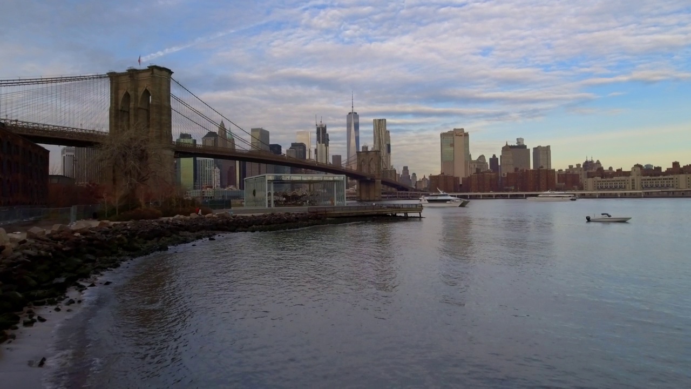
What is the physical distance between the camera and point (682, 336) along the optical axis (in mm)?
10625

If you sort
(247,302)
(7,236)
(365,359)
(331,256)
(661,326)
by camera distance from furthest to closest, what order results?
(331,256), (7,236), (247,302), (661,326), (365,359)

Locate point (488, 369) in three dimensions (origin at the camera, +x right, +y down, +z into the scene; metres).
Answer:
(2.84, 3.48, 8.80)

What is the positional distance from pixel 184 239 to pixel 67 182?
45.8 m

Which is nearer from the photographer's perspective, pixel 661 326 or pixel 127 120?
pixel 661 326

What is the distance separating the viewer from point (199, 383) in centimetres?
811

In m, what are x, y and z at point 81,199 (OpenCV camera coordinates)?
(-30.52, 0.53, 51.22)

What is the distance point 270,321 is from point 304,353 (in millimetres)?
2439

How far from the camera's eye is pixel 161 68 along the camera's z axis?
175ft

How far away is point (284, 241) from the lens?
31766mm

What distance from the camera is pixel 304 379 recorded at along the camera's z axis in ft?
27.5

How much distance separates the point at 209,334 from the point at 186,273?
858cm

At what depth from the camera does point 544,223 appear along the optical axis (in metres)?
50.5

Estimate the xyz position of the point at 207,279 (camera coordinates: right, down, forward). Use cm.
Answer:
(-537, 331, 1723)

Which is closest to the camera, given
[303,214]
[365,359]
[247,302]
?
[365,359]

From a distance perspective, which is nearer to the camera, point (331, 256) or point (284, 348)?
point (284, 348)

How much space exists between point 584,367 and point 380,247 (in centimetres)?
1936

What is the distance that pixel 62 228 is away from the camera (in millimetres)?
23391

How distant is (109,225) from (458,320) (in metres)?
26.0

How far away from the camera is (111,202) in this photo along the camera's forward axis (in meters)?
38.2

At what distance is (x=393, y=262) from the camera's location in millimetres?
21812

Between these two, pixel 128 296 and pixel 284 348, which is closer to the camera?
pixel 284 348

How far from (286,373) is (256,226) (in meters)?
33.3
